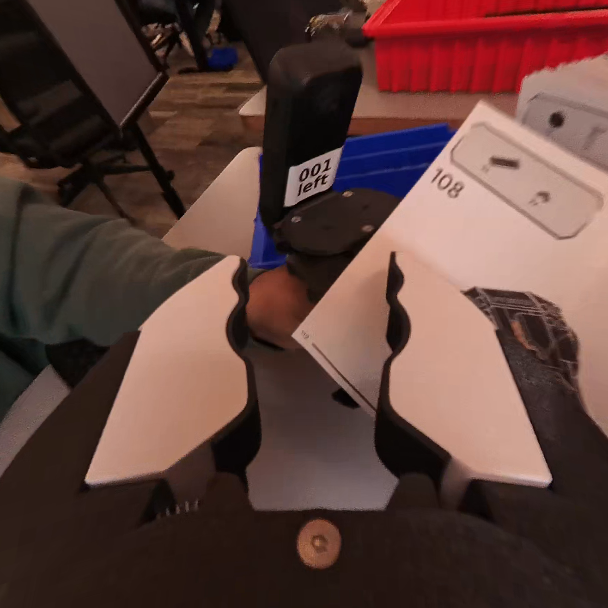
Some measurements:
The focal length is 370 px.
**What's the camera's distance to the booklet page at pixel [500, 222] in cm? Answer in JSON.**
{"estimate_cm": 12}

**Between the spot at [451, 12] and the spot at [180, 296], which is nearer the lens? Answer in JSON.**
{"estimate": "spot at [180, 296]"}

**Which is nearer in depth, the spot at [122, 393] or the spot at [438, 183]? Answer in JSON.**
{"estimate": "spot at [122, 393]"}

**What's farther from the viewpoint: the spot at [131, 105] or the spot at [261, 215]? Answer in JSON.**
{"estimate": "spot at [131, 105]"}

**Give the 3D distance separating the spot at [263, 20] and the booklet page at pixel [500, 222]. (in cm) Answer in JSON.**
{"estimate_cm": 103}

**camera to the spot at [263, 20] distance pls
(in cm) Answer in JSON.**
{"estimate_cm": 88}

